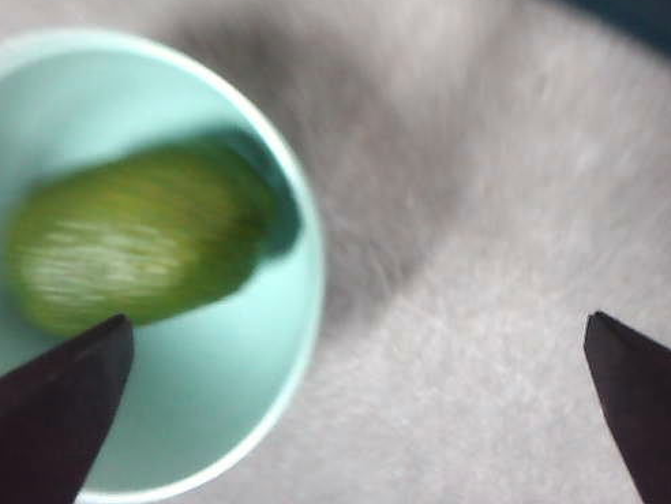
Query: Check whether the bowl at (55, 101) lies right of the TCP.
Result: no
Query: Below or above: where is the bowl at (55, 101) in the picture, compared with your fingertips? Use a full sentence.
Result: In the picture, the bowl at (55, 101) is above the fingertips.
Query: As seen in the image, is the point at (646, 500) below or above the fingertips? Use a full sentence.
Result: The point at (646, 500) appears below the fingertips in the image.
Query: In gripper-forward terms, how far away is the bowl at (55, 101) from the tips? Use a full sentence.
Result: In the gripper's forward direction, the gap from the tips to the bowl at (55, 101) measures 3 inches.
